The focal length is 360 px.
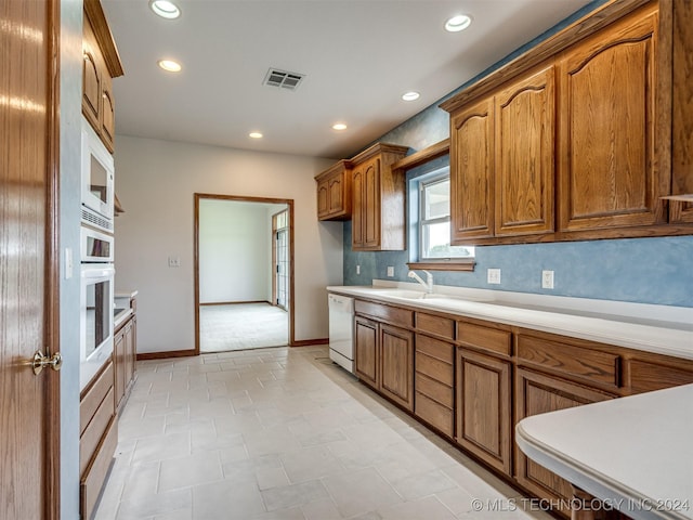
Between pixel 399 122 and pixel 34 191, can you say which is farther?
pixel 399 122

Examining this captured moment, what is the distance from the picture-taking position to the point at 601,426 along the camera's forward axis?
2.46 ft

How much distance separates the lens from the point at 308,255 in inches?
212

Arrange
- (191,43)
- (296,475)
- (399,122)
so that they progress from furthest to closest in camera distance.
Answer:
(399,122)
(191,43)
(296,475)

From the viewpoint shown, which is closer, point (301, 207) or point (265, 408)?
point (265, 408)

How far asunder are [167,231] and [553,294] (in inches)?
171

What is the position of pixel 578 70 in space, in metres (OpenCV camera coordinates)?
(1.19, -0.97, 1.85)

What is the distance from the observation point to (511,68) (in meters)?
2.18

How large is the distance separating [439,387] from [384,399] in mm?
909

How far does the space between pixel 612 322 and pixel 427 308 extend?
1.08 meters

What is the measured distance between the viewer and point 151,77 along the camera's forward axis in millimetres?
3051

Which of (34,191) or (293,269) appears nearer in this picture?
(34,191)

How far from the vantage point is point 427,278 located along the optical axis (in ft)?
12.1

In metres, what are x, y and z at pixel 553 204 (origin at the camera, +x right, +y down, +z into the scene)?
(1.13, -0.30, 1.97)

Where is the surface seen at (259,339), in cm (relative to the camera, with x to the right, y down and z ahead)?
(-136, 125, 567)

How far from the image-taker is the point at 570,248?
2230mm

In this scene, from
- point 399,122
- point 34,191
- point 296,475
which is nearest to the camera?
point 34,191

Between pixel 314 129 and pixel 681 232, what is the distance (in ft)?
11.7

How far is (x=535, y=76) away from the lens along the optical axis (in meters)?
2.08

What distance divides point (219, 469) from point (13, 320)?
164 cm

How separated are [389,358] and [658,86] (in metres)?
2.47

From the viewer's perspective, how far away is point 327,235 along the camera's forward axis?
551 centimetres

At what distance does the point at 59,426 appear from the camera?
3.99ft
